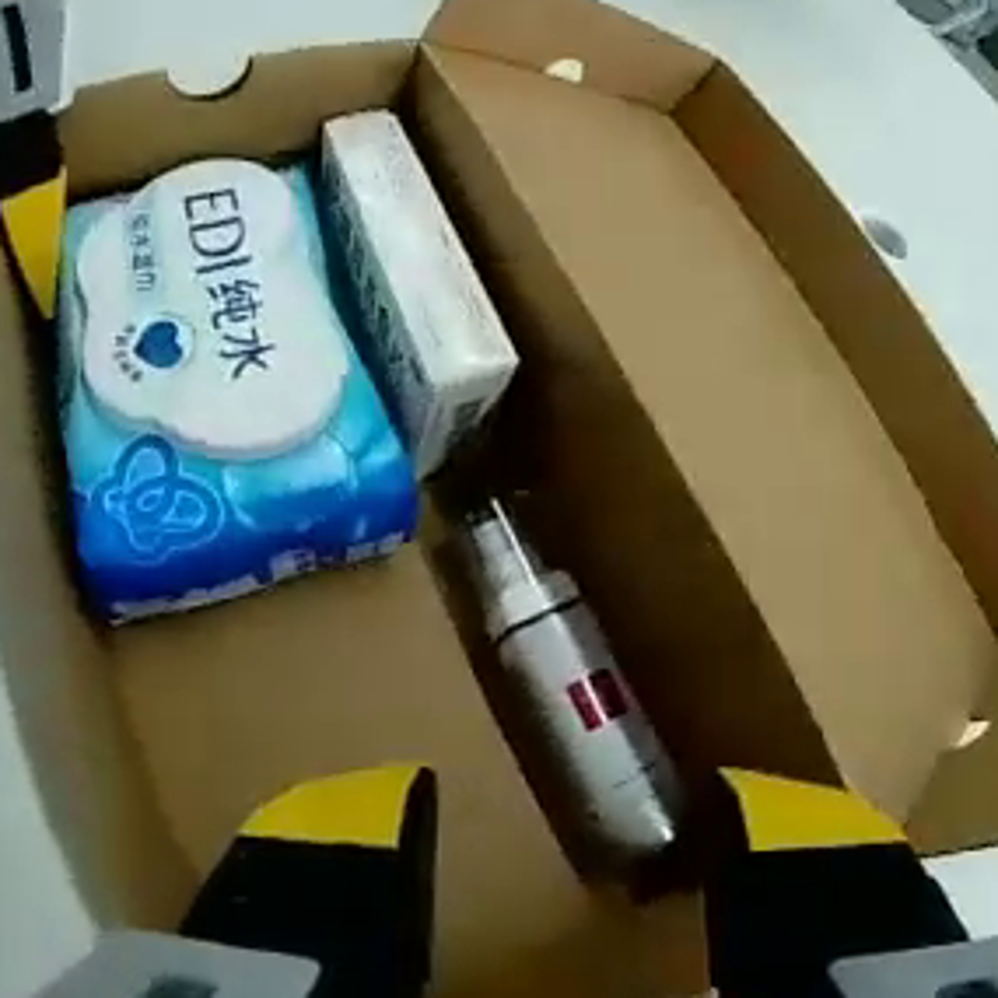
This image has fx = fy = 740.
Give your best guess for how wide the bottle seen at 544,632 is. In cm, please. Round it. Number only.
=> 3
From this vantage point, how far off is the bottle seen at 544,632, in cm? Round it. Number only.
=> 21
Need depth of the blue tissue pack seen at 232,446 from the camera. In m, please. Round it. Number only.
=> 0.18
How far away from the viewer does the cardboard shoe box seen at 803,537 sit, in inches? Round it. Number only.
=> 8
